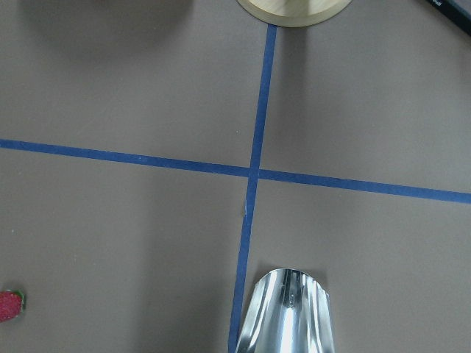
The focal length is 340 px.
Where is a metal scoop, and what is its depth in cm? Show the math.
Pixel: (291, 312)
Opposite edges: (247, 310), (330, 310)
Apparent span = 330 - 247 = 83 px
Physical span ≈ 8.1 cm
Distance from the camera = focal length * physical span / apparent span = 340 * 8.1 / 83 = 33.2 cm
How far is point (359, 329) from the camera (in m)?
0.34
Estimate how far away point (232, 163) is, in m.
0.36
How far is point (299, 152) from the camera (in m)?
0.35
